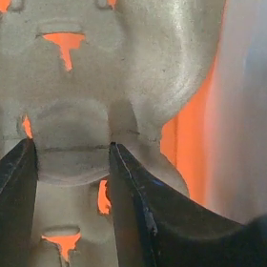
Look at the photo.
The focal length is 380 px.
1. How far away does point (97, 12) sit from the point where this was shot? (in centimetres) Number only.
15.3
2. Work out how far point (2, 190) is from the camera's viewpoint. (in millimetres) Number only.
91
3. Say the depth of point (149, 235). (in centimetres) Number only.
7.4
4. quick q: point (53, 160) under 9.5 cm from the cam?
no
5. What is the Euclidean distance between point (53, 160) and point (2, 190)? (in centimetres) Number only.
4.6
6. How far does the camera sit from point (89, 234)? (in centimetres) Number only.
16.5
